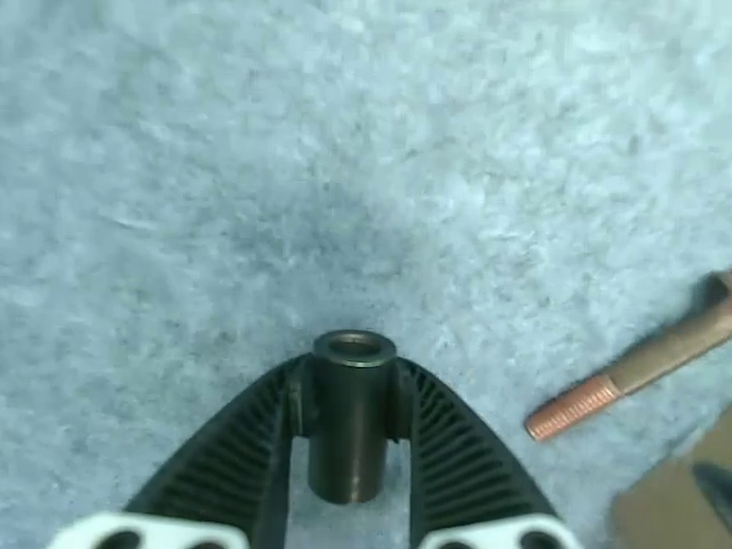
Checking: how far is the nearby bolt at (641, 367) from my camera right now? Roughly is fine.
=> 5 inches
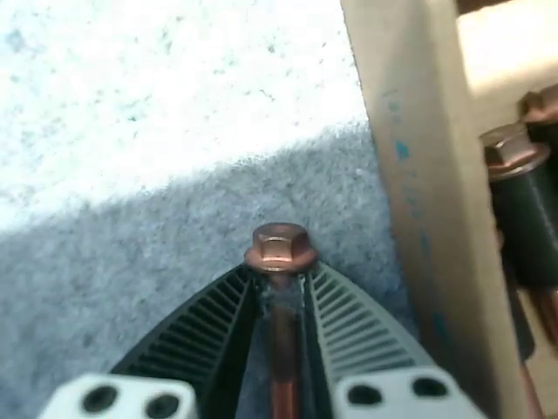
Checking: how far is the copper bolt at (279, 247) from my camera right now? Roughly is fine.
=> 4 inches
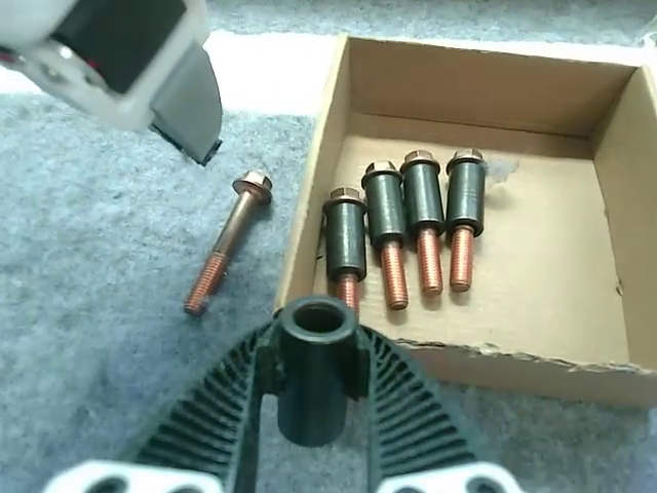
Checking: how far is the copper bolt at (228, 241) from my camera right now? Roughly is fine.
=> 8 inches
